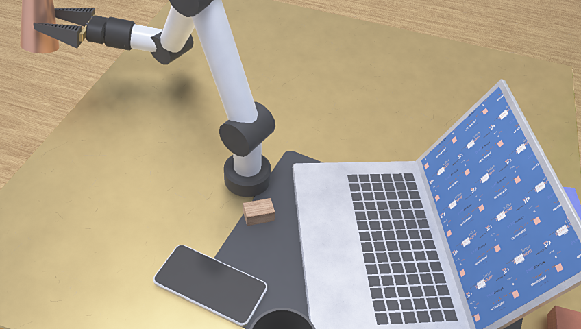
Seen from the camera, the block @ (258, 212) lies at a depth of 814 mm.
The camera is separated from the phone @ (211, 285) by 742 mm.
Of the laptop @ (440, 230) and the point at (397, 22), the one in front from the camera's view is the laptop @ (440, 230).
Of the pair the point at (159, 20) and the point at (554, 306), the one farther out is the point at (159, 20).
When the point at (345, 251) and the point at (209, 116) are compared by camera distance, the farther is the point at (209, 116).
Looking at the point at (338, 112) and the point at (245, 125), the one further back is the point at (338, 112).
